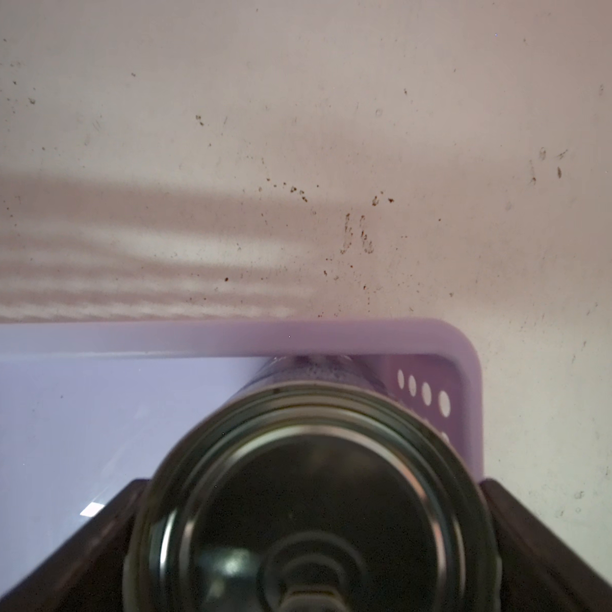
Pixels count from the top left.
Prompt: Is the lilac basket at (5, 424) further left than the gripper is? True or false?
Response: True

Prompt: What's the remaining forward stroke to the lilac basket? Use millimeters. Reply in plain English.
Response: Approximately 75 mm.

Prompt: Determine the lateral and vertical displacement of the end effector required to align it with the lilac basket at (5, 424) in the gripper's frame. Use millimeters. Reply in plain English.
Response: Move the gripper 171 mm to the left and 48 mm down.

